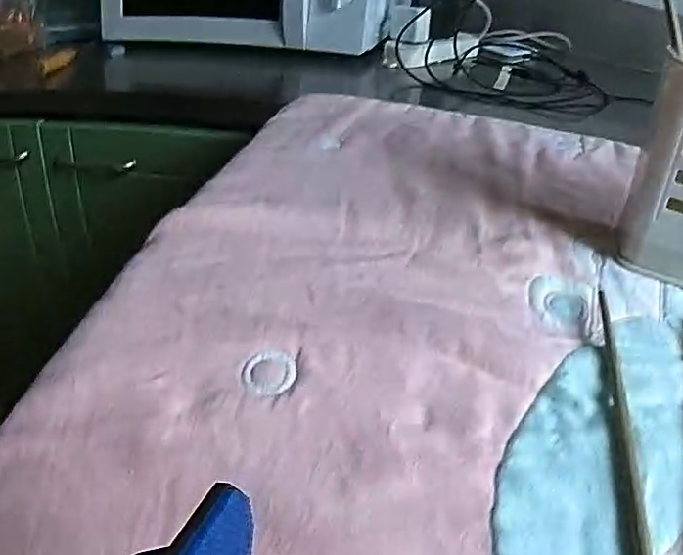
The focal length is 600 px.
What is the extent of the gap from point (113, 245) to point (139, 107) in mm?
209

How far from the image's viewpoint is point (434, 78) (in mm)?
723

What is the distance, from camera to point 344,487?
0.742ft

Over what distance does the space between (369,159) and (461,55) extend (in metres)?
0.446

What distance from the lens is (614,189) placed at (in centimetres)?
46.0

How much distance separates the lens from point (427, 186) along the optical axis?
441 millimetres

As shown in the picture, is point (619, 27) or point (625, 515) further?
point (619, 27)

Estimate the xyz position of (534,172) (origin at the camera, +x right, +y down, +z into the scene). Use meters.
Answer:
(0.156, -0.088, 0.472)

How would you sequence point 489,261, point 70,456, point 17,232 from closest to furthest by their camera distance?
point 70,456 → point 489,261 → point 17,232

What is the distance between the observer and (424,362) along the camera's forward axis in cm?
28.4

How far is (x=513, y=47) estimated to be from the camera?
0.874m

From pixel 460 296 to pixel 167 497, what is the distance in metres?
0.190

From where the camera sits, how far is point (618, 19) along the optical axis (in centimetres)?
93.2

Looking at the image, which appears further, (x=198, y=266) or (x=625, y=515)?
(x=198, y=266)

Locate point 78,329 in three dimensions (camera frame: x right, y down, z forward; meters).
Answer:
(-0.143, 0.025, 0.303)

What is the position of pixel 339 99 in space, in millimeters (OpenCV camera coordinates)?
(-7, -178, 588)

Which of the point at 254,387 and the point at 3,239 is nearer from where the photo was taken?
the point at 254,387

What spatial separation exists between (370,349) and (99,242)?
650 mm

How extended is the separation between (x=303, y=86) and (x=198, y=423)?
53.3 cm

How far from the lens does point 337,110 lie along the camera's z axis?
1.868 ft

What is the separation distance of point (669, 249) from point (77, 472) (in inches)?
14.00

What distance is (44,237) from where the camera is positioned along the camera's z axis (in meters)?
0.847

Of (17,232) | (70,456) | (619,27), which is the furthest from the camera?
(619,27)
